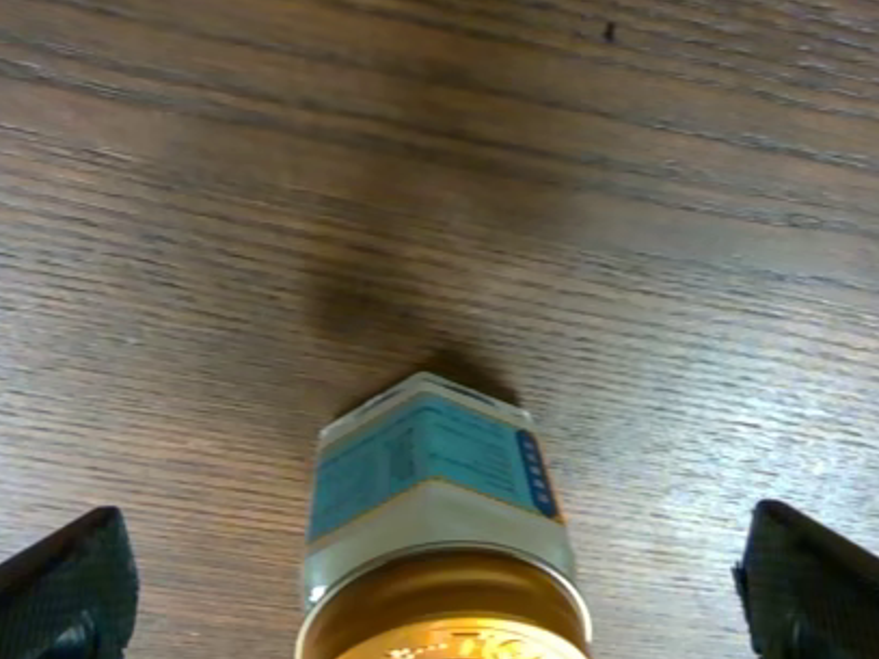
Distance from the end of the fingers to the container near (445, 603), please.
0.012 metres.
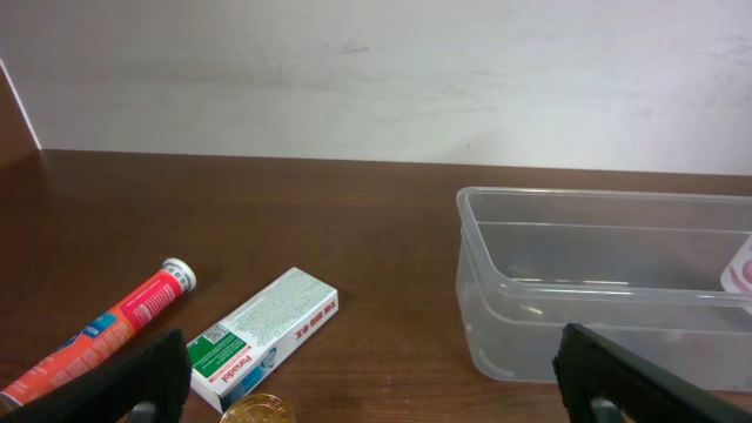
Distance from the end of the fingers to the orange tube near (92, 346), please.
0.274 metres.
